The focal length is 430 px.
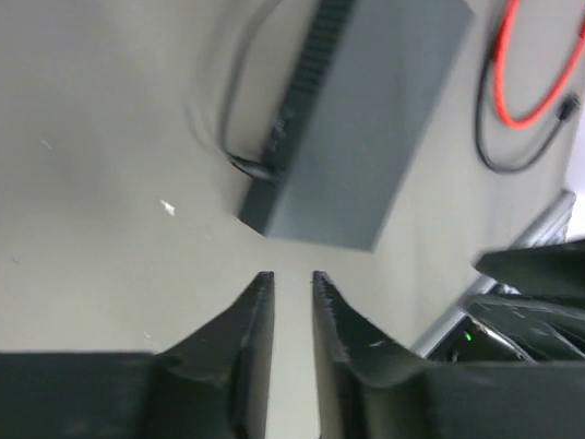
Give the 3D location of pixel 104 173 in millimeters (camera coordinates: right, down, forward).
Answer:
(-76, -19, 172)

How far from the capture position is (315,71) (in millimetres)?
202

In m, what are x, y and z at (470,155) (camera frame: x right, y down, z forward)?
(0.157, -0.056, 0.377)

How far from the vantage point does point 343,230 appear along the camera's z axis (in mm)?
252

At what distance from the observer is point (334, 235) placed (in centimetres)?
24.8

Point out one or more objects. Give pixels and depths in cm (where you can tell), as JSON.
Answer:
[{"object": "black cable", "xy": [228, 117]}, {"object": "plug", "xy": [260, 167], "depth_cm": 20.7}, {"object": "switch", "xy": [371, 105], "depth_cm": 22.4}]

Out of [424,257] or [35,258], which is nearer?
[35,258]

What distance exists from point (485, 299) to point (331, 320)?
0.480 ft

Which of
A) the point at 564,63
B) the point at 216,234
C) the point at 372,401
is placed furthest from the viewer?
the point at 564,63

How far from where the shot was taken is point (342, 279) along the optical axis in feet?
1.042

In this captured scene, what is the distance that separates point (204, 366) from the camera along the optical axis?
0.234ft

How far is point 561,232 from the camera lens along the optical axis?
26.88 inches

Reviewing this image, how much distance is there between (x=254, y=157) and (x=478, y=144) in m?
0.240

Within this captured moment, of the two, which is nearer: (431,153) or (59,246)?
(59,246)

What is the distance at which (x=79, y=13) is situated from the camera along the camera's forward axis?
0.145 meters

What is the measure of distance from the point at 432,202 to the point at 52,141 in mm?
295

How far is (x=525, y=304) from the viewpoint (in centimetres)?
19.9

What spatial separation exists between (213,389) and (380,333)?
0.182ft
